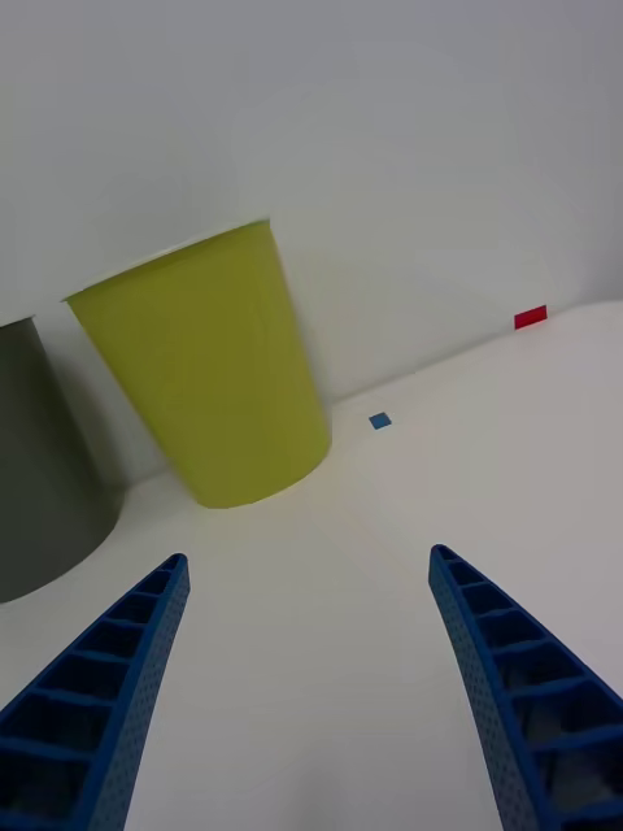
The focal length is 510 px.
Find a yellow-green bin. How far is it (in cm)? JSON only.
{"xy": [217, 356], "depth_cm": 42.9}
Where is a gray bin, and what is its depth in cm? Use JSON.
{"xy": [52, 503], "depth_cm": 47.4}
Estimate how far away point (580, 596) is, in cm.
25.5
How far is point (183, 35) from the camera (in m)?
0.49
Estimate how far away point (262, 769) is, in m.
0.23
